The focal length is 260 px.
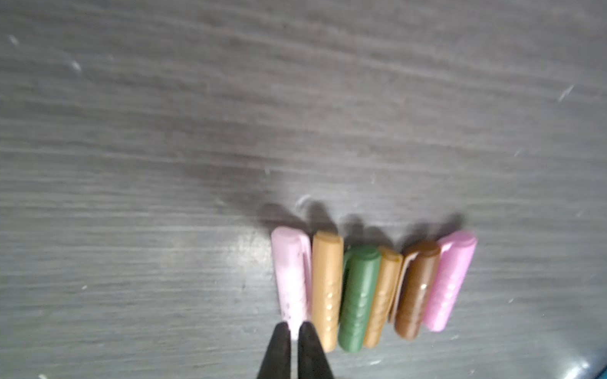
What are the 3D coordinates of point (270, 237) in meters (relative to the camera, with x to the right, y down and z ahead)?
(-0.015, 0.019, 0.111)

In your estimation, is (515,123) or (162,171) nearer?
(162,171)

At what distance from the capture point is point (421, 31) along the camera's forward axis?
0.309 ft

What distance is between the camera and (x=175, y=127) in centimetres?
8.9

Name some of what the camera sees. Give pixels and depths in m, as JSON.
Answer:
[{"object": "outermost pink cap", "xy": [289, 275], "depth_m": 0.110}]

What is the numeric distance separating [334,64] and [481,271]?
14.3cm

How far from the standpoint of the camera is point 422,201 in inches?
4.92

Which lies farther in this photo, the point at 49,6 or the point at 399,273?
the point at 399,273

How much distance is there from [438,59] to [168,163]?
0.352 feet

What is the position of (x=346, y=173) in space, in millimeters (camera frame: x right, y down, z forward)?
(18, -6, 110)

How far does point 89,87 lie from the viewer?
7.9cm

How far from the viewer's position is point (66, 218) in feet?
0.305

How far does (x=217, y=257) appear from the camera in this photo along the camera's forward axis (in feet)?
0.372

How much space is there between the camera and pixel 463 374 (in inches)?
7.99

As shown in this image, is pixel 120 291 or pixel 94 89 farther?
pixel 120 291

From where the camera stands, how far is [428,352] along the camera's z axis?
18.0 cm

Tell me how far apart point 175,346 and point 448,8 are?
184 mm

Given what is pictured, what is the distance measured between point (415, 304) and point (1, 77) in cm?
18.4
